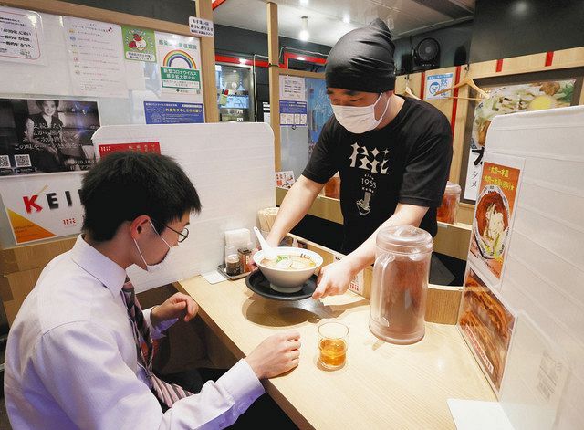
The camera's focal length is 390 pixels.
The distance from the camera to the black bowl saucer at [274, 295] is 106.2 centimetres.
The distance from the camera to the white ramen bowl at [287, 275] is 104.7 centimetres.
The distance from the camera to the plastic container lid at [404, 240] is 90.8 centimetres.
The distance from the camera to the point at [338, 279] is 102.5 centimetres.
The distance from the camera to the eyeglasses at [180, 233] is 91.1 centimetres.
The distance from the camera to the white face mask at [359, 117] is 121.4 centimetres.
